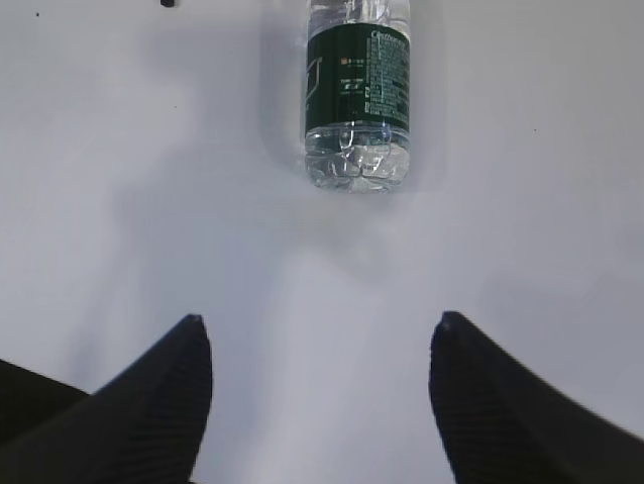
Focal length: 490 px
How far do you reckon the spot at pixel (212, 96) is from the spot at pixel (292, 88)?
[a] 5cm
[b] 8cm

a

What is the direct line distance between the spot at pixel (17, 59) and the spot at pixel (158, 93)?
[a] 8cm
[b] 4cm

a

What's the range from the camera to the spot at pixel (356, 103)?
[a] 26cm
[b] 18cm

a

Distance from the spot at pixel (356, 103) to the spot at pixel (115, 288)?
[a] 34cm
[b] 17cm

b

